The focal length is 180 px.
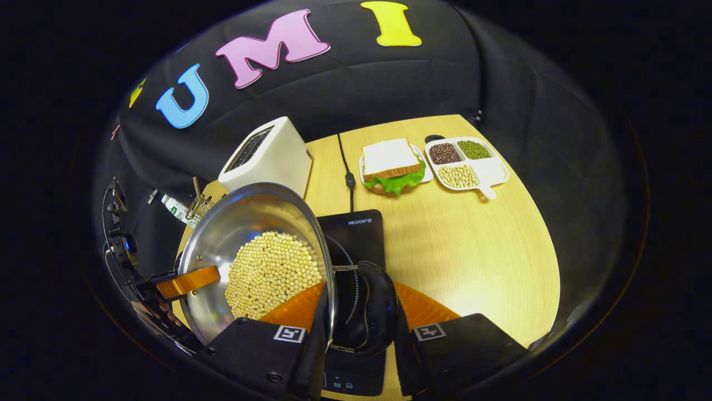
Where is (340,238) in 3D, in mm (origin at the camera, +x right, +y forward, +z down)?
(-23, 251, 54)

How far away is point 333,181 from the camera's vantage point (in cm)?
40.3

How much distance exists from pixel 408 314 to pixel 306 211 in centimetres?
11.4

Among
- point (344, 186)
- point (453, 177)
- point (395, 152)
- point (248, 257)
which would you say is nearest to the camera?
point (248, 257)

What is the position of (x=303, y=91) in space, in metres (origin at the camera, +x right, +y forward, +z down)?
(-0.177, 0.471, -0.432)

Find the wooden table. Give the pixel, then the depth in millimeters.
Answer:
(473, 245), 221 millimeters

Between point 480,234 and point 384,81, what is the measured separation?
0.592 metres

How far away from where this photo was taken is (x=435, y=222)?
0.265 meters

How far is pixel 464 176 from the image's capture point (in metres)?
0.281

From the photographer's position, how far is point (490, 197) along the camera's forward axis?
233 mm

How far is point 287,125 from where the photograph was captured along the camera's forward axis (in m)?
0.356

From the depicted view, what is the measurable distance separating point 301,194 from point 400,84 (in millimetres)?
542

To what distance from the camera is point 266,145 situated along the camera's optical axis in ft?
0.935

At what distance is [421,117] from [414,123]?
0.742ft

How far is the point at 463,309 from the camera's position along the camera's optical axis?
0.556 feet

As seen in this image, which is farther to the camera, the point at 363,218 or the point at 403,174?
the point at 403,174

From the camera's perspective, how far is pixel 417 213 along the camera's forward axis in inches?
11.26

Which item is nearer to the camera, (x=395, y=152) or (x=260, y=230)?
(x=260, y=230)
